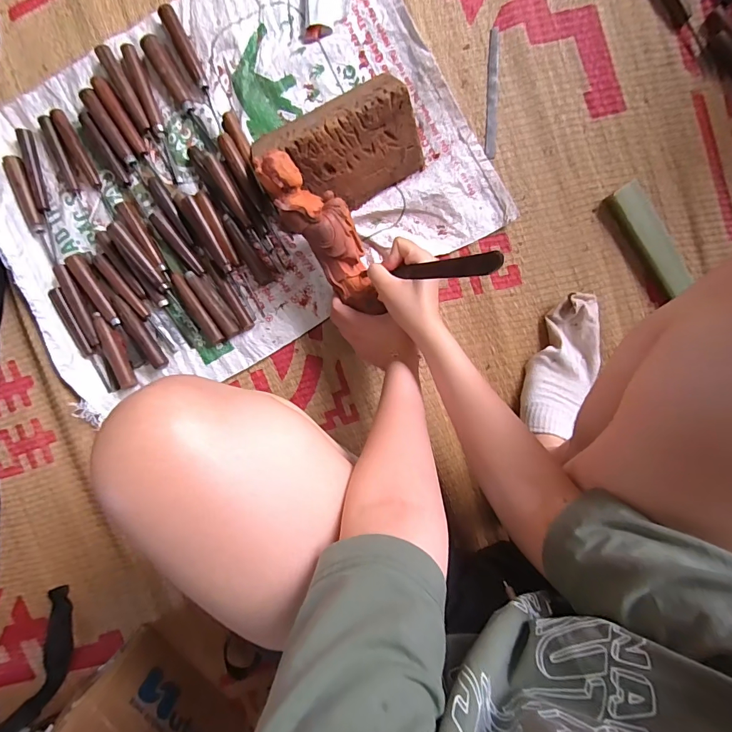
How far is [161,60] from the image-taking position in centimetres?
53.1

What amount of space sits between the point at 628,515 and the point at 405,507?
6.05 inches

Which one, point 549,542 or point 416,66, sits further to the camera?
point 416,66

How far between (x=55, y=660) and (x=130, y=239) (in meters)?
0.667

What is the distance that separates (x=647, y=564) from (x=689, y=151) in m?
0.561

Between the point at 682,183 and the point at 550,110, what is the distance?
0.664ft

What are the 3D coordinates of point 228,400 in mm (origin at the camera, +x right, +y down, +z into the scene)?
(-96, 24, 279)

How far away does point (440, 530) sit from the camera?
28.7 centimetres

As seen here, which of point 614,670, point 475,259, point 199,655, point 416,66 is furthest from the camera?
point 199,655

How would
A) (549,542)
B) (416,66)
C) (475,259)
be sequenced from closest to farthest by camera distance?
(549,542), (475,259), (416,66)

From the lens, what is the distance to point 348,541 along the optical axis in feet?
0.874

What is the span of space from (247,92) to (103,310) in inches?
14.35

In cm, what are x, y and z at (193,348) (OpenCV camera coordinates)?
(-25.6, -2.6, 59.0)

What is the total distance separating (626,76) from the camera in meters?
0.528

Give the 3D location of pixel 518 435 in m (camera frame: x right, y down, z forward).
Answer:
(0.136, 0.062, 0.356)

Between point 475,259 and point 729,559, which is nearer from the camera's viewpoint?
point 729,559

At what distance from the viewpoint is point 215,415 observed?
0.262 metres

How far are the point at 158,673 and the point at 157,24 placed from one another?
0.910m

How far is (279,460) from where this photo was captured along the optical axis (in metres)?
0.279

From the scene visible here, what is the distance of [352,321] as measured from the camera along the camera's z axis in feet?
1.618

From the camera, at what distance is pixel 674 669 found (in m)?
0.201

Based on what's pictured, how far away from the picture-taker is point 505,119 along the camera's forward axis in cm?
54.0

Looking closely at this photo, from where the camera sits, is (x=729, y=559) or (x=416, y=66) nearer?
(x=729, y=559)
